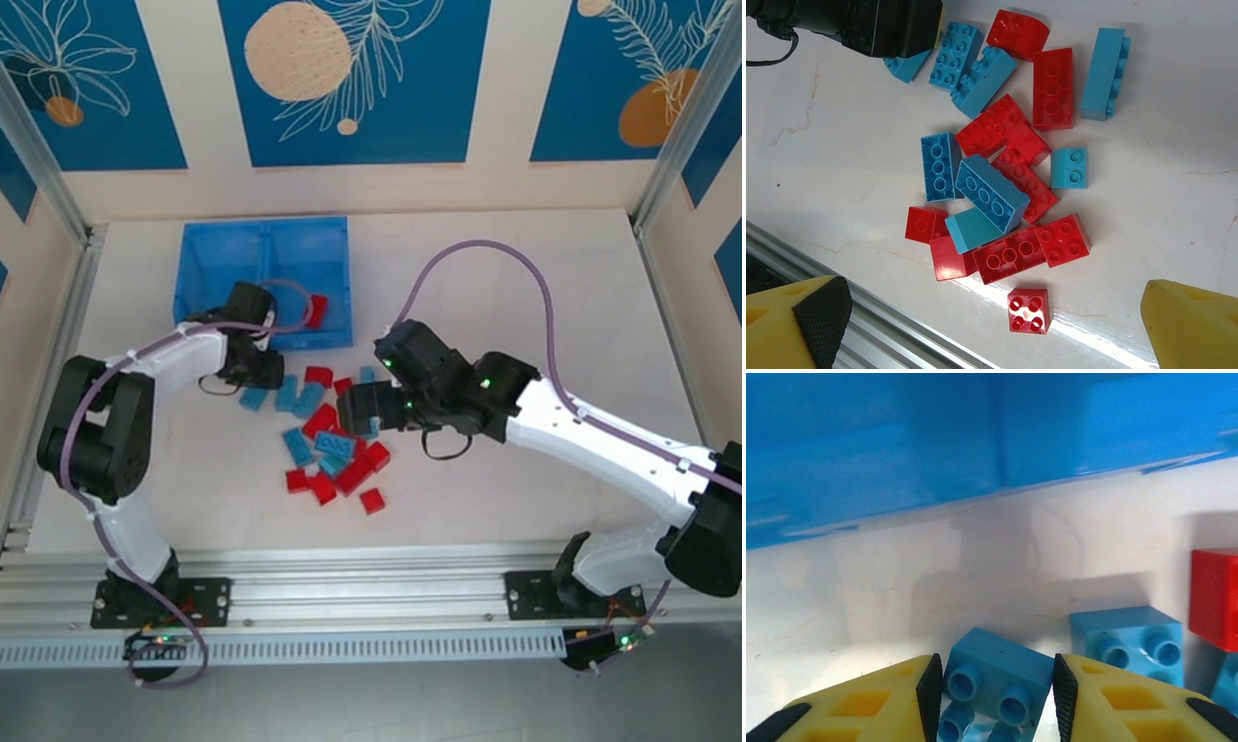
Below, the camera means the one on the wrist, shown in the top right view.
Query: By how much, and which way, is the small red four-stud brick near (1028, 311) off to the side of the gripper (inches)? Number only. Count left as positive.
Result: -1.2
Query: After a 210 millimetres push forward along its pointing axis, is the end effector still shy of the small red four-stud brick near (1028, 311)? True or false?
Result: False
